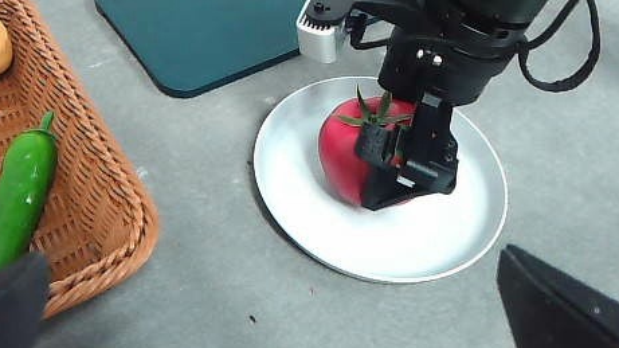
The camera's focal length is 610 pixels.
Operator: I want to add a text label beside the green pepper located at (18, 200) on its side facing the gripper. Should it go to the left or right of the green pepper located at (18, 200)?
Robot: right
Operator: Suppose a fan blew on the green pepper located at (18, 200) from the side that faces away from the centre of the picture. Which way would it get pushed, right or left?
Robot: right
